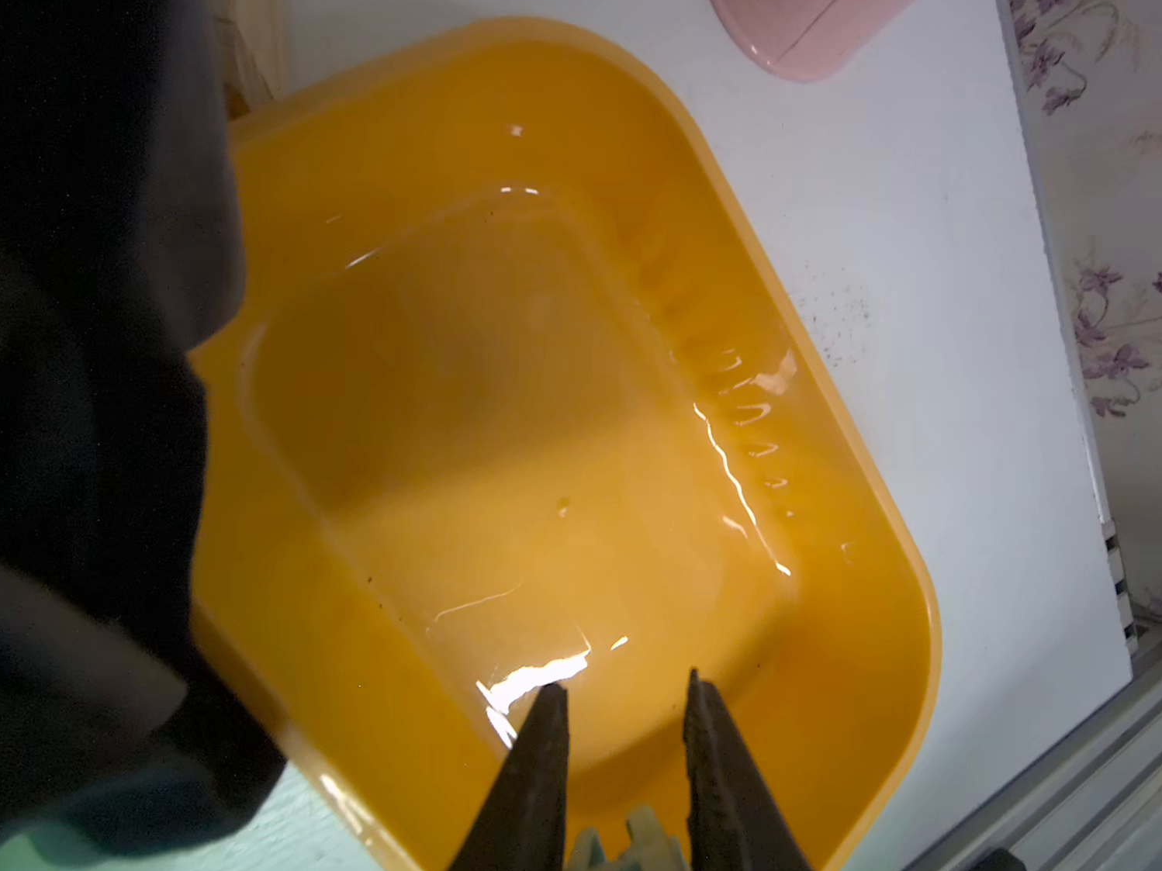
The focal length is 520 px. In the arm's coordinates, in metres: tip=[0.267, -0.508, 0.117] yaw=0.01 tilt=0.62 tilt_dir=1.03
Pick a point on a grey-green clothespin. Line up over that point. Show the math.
Grey-green clothespin: pixel (648, 845)
Going straight down, the gripper lands at: (535, 572)
Offset right in the picture ≈ -0.005 m (measured parallel to the ground, though from here the point appears right of the landing spot)
Offset up in the picture ≈ -0.010 m
Picture right, in the arm's axes = (cos(yaw), sin(yaw)) = (cos(0.01), sin(0.01)) = (1.000, 0.010)
Picture up, in the arm's axes = (-sin(yaw), cos(yaw)) = (-0.010, 1.000)
Move = offset right · picture right + offset up · picture up = -0.005 · (1.000, 0.010) + (-0.010) · (-0.010, 1.000) = (-0.005, -0.010) m
Goal = tip + move = (0.267, -0.508) + (-0.005, -0.010) = (0.262, -0.518) m
Distance to move = √((-0.005)² + (-0.010)²) = 0.011 m
Lined up before moving (within 0.02 m)? 0.011 < 0.02, so yes
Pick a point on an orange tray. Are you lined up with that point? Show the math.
Orange tray: pixel (848, 464)
Going straight down, the gripper lands at: (535, 572)
Offset right in the picture ≈ 0.091 m
Offset up in the picture ≈ 0.037 m
Picture right, in the arm's axes = (cos(yaw), sin(yaw)) = (cos(0.01), sin(0.01)) = (1.000, 0.010)
Picture up, in the arm's axes = (-sin(yaw), cos(yaw)) = (-0.010, 1.000)
Move = offset right · picture right + offset up · picture up = 0.091 · (1.000, 0.010) + 0.037 · (-0.010, 1.000) = (0.091, 0.038) m
Goal = tip + move = (0.267, -0.508) + (0.091, 0.038) = (0.358, -0.470) m
Distance to move = √(0.091² + 0.038²) = 0.099 m
Lined up (within 0.02 m)? 0.099 ≥ 0.02, so no
